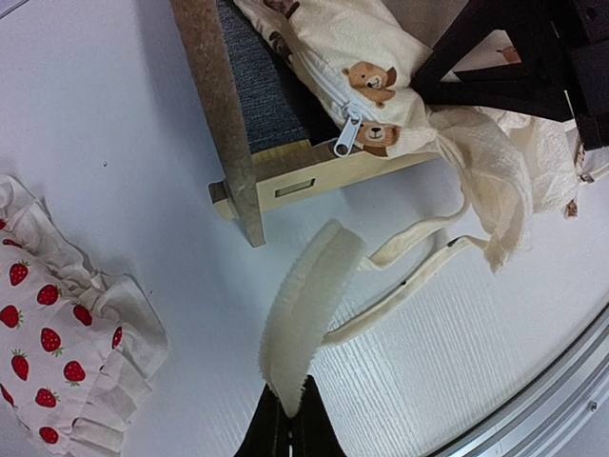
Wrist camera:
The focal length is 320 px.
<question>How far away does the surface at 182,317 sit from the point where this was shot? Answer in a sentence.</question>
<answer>Relative to the camera, the surface at 182,317 sits at a depth of 0.220 m.</answer>
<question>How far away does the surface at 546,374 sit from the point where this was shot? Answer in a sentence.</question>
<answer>The distance between the lens and the surface at 546,374 is 0.216 m.</answer>
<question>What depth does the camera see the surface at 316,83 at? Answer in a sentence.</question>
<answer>The distance between the lens and the surface at 316,83 is 0.134 m.</answer>
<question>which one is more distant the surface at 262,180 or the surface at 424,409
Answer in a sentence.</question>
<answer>From the camera's viewpoint, the farther of the surface at 262,180 and the surface at 424,409 is the surface at 424,409.</answer>
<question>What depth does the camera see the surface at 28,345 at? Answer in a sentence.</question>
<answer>Measured from the camera, the surface at 28,345 is 0.160 m away.</answer>
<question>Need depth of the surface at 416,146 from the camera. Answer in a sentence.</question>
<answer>From the viewpoint of this photo, the surface at 416,146 is 0.134 m away.</answer>
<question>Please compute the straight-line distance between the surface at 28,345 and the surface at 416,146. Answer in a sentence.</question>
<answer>distance from the surface at 28,345 to the surface at 416,146 is roughly 0.268 m</answer>
